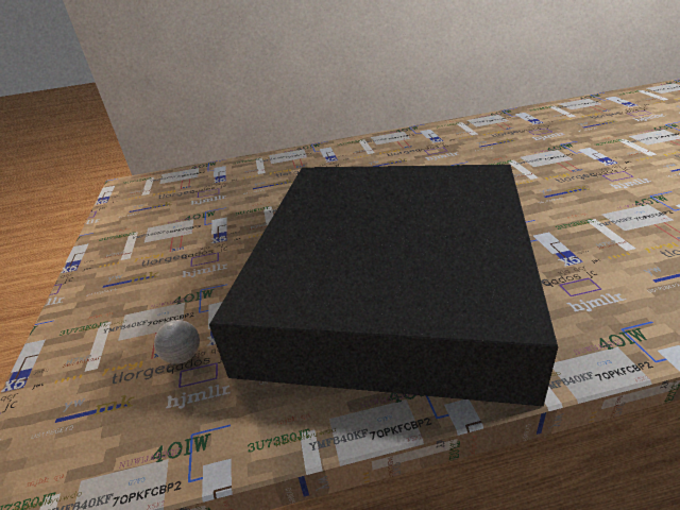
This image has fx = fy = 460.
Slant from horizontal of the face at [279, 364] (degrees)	90 degrees
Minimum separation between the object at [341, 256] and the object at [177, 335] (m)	0.028 m
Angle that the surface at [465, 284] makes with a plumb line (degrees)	90 degrees
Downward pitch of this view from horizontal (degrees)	35 degrees
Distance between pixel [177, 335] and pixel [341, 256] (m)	0.130 m
